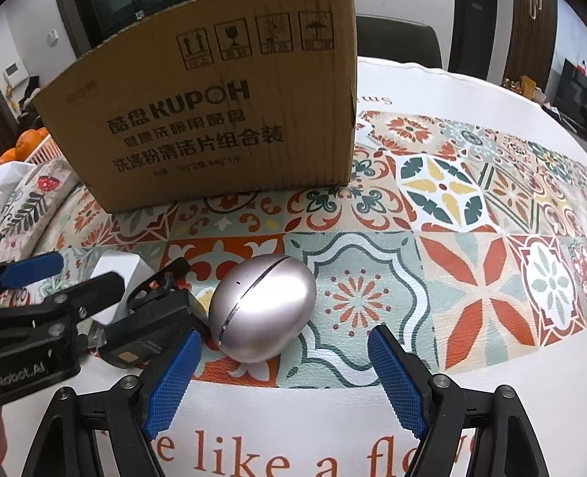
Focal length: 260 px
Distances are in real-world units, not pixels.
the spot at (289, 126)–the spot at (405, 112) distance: 0.215 m
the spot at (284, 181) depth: 0.186 m
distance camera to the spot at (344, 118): 0.141 m
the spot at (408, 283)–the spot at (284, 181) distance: 0.112 m
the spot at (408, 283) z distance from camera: 0.144 m
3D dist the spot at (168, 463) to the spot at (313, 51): 0.237 m
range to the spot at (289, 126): 0.147 m
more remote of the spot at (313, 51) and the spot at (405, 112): The spot at (405, 112)
